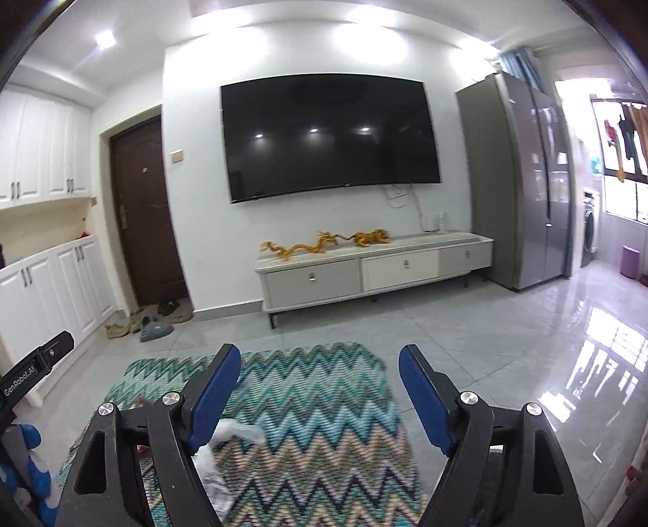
* **more remote of the rug @ [324, 405] and the grey fridge @ [523, 183]:** the grey fridge
* **more remote of the spot at pixel [385, 452] and the spot at pixel [156, 270]:** the spot at pixel [156, 270]
* **more remote of the spot at pixel [306, 303] and the white bag @ [237, 432]:** the spot at pixel [306, 303]
* **more remote of the spot at pixel [333, 159] and the spot at pixel [147, 384]:** the spot at pixel [333, 159]
* **more remote of the spot at pixel [354, 270] and the spot at pixel [345, 489]:** the spot at pixel [354, 270]
* **the white bag @ [237, 432] / the spot at pixel [385, 452] distance:** 20.2 cm
* **3D distance between the grey fridge @ [523, 183] and the rug @ [324, 405]:** 189.3 cm
* **direct distance the spot at pixel [147, 384]–the spot at pixel [333, 159]:** 160.1 cm
